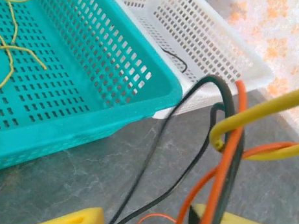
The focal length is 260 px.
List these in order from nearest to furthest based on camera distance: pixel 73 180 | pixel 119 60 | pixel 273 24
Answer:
pixel 73 180, pixel 119 60, pixel 273 24

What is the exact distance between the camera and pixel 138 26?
0.315 m

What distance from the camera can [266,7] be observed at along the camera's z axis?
636 millimetres

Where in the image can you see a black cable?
(143, 167)

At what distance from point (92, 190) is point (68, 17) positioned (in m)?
0.248

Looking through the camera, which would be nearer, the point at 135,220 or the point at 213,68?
the point at 135,220

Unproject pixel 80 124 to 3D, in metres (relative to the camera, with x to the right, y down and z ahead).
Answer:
(-0.049, 0.009, 0.179)

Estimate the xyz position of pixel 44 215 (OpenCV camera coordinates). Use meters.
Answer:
(-0.097, 0.095, 0.226)

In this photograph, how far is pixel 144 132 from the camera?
14.10 inches

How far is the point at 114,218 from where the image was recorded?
0.256 meters

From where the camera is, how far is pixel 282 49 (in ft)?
2.058

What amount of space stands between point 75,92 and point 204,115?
23.5cm

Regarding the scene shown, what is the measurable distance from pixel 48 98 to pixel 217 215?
286 millimetres

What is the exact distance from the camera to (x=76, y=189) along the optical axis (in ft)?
0.841

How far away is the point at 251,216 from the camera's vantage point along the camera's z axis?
0.357m

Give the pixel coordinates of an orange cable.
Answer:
[217, 181]

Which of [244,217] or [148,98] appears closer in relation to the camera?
[148,98]

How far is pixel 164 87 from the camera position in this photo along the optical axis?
27.7 cm

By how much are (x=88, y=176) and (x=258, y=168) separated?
30.7 cm
